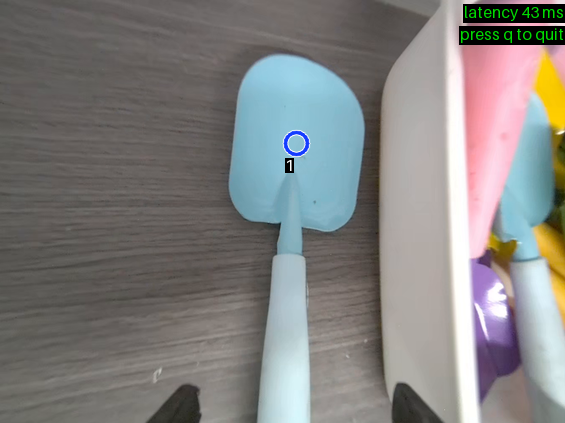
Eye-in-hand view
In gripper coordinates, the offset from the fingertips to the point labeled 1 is 4 mm to the right, 64 mm up and 97 mm forward.
